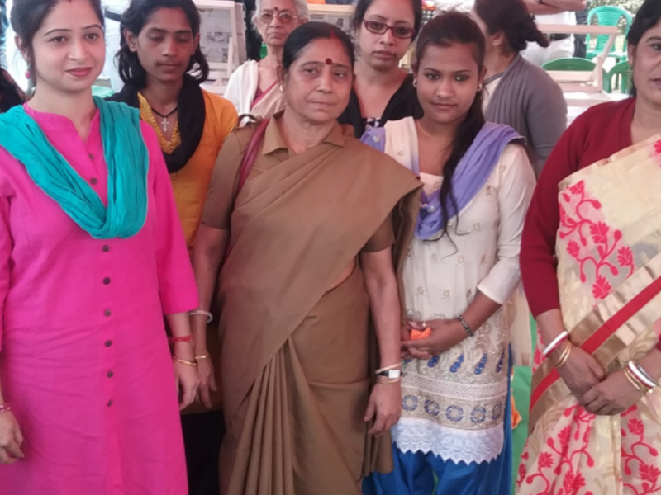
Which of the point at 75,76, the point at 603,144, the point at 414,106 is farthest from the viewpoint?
the point at 414,106

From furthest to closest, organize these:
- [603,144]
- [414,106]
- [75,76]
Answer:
[414,106]
[603,144]
[75,76]

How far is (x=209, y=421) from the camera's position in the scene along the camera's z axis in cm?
221

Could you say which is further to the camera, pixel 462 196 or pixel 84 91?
pixel 462 196

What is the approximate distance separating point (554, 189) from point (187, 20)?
1.26 m

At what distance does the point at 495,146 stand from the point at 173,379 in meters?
1.03

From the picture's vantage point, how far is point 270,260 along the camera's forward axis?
1752 mm

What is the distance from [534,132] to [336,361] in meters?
1.26

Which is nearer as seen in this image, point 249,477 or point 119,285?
point 119,285

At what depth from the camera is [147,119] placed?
2122 millimetres

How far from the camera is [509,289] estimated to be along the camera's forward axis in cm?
183

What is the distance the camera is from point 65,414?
1.48 meters

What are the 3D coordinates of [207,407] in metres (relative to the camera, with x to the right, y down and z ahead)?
(-0.34, 0.45, 1.89)

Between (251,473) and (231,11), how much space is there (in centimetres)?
279

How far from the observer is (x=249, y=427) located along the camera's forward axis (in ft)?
5.83

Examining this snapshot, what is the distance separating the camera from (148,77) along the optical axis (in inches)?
85.4

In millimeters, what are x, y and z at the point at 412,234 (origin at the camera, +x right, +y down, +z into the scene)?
(223, -35, 1812)

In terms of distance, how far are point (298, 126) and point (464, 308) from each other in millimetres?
675

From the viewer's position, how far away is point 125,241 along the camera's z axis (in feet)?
4.84

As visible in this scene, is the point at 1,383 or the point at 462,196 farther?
the point at 462,196

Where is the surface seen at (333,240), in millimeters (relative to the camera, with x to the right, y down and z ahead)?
(8, -18, 1730)

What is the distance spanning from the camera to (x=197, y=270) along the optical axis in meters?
1.86

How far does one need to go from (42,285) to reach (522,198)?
3.99 feet
